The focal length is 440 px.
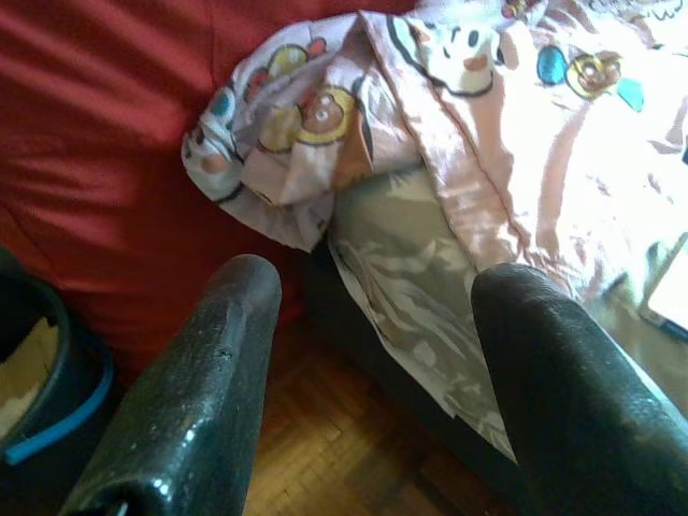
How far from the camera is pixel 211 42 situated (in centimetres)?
50.3

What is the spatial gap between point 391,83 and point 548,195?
214 millimetres

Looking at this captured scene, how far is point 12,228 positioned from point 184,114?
0.244 metres

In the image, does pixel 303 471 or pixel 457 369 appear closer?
pixel 457 369

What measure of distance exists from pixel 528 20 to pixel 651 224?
1.452 feet

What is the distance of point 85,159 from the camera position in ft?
1.570

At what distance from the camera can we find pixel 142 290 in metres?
0.625

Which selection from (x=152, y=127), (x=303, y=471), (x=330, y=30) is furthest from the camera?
(x=303, y=471)

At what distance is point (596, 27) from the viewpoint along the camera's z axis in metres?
0.715

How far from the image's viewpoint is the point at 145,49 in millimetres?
445

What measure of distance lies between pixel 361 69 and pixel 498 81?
0.519ft

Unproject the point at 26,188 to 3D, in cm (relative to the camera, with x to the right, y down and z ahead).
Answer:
(-35.7, -8.2, 46.9)

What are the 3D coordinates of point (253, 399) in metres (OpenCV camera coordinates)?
(-0.016, 0.023, 0.073)

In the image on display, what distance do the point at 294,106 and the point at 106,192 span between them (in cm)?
25.0

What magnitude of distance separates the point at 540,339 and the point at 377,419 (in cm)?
75.3

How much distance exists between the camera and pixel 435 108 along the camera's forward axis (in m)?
0.491

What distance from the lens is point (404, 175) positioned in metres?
0.494

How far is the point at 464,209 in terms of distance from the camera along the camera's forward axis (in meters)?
0.457

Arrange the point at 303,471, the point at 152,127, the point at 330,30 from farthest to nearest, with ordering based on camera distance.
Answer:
1. the point at 303,471
2. the point at 330,30
3. the point at 152,127

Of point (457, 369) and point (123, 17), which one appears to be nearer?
point (123, 17)

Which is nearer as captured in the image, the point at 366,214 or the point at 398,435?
the point at 366,214

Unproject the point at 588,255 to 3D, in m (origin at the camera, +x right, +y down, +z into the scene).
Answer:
(0.227, -0.007, 0.410)

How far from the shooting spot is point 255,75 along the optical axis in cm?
53.2
